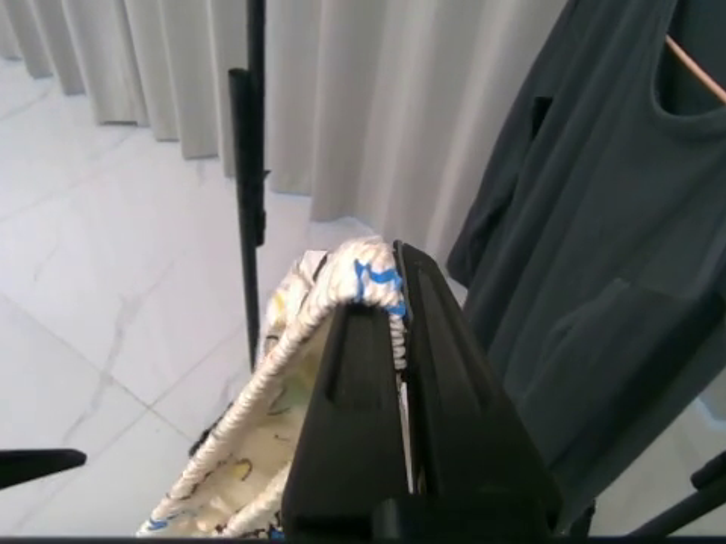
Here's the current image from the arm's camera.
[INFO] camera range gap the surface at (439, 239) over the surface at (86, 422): 14.7 inches
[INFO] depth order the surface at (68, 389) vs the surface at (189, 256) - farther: the surface at (189, 256)
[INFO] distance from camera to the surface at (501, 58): 40.6 inches
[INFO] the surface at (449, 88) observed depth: 44.8 inches
